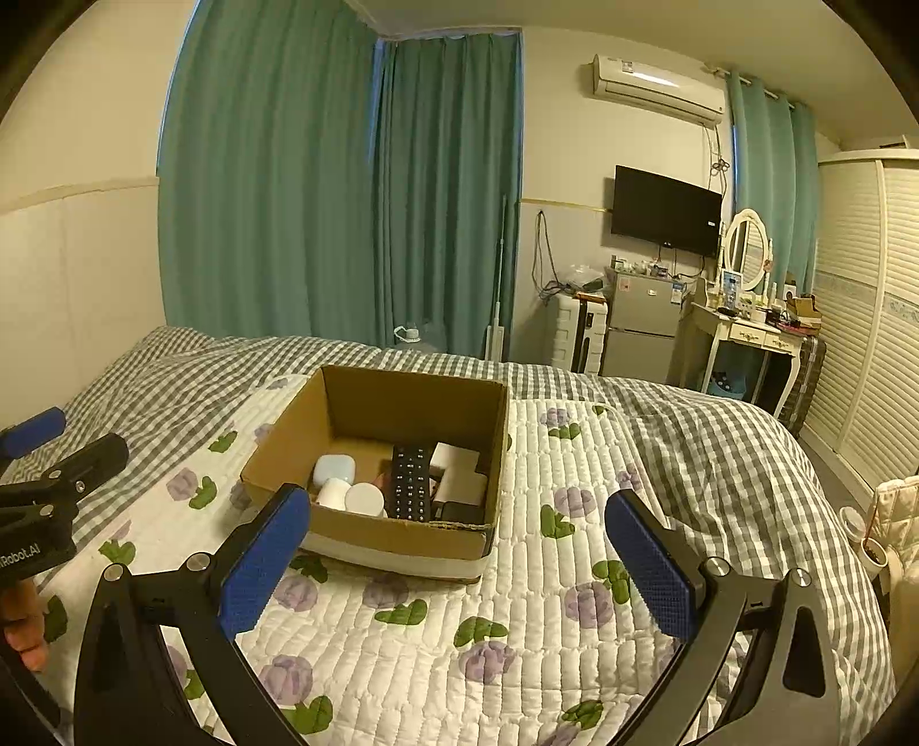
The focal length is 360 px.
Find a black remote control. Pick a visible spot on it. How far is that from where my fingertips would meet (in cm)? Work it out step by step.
Where the fingertips would meet: at (462, 483), depth ~ 12.9 cm
Black remote control: at (409, 480), depth ~ 36.2 cm
Ahead = object depth - fingertip depth = 36.2 - 12.9 = 23.3 cm
Right of the fingertips ~ -5.3 cm
Down from the fingertips ~ 6.3 cm
Total distance = sqrt(ahead**2 + right**2 + down**2) = sqrt(23.3**2 + (-5.3)**2 + 6.3**2) = 24.7 cm
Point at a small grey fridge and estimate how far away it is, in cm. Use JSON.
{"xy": [643, 317], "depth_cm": 163.4}
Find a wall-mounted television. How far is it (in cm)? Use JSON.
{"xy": [655, 208], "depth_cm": 165.6}
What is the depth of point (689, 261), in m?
1.752
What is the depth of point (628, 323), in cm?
166.0
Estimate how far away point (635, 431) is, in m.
0.413
